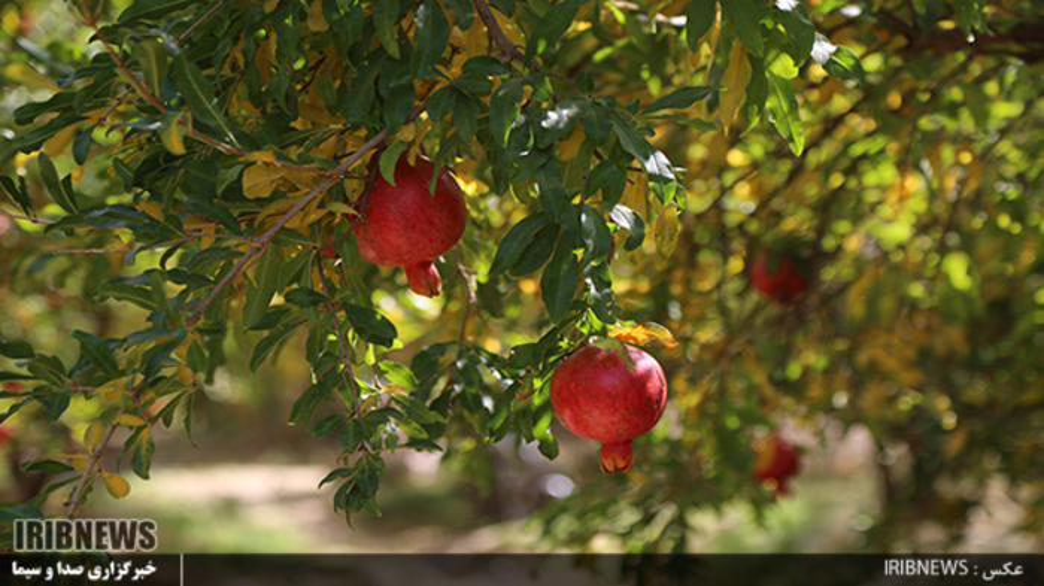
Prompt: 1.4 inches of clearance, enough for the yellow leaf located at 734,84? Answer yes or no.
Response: Yes.

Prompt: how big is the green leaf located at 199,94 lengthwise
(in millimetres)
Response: About 63 millimetres.

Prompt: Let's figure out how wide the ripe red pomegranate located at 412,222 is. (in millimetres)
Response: About 72 millimetres.

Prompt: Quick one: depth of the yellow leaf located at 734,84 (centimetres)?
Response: About 81.0 centimetres.

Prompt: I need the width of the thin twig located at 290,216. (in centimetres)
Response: About 0.6 centimetres.

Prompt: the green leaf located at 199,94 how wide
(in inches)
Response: About 0.8 inches.

